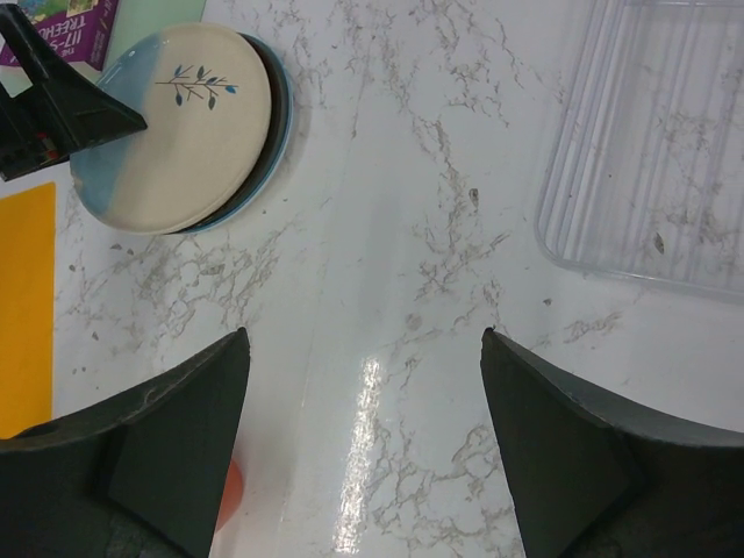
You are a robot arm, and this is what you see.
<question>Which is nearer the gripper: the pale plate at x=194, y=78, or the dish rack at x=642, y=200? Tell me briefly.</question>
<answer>The dish rack.</answer>
